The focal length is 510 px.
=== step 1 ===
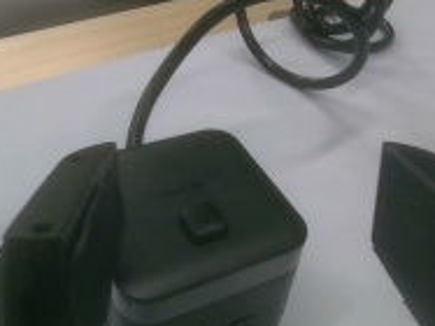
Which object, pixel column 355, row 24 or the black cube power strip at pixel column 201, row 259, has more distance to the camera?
pixel column 355, row 24
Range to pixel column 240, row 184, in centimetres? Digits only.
16.0
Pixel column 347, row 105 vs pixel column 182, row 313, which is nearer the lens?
pixel column 182, row 313
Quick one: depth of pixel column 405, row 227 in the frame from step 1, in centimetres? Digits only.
9.3
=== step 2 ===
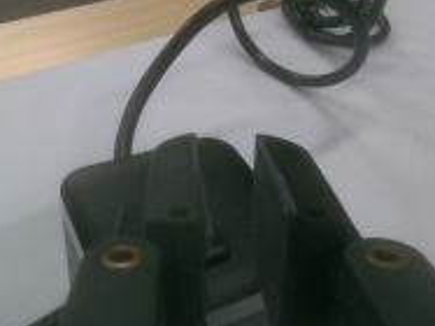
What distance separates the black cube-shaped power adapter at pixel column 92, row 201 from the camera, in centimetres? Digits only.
14.3
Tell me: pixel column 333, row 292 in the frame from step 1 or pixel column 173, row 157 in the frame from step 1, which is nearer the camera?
pixel column 173, row 157 in the frame from step 1
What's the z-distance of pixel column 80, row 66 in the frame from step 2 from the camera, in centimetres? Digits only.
28.9
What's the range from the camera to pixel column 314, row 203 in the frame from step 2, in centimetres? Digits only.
8.2
